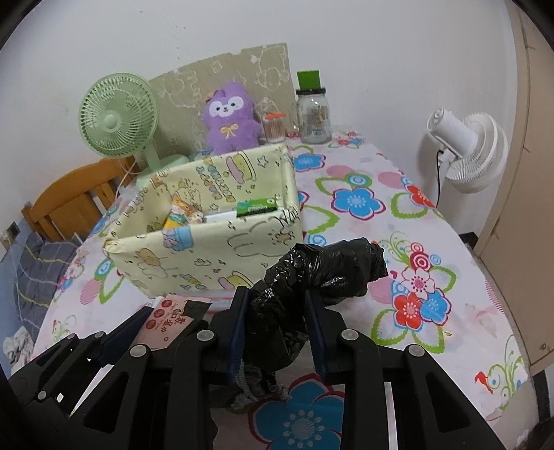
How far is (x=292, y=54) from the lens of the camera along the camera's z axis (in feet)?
1.569

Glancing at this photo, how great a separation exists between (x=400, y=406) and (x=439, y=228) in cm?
26.8

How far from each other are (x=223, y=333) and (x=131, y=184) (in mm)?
670

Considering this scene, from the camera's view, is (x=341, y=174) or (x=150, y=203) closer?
(x=150, y=203)

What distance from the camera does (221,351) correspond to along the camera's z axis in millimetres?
68

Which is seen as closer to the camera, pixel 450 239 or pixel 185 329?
pixel 185 329

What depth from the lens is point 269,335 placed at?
0.331 ft

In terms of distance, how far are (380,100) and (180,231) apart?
684 millimetres

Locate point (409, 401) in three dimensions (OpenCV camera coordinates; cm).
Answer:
(4.2, 5.4, 4.4)

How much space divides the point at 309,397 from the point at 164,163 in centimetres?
63.6

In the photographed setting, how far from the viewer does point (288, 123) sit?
1.746ft

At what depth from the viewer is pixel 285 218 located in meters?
0.156

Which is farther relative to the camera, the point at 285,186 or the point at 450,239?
the point at 450,239

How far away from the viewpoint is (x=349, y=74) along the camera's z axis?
20.24 inches

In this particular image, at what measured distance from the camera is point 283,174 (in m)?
0.209

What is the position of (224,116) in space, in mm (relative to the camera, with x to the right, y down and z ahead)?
(-127, -265, 486)

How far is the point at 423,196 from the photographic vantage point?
30.1 cm

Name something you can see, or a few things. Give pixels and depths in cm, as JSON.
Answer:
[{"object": "black plastic bag", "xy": [314, 278], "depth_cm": 11.2}]
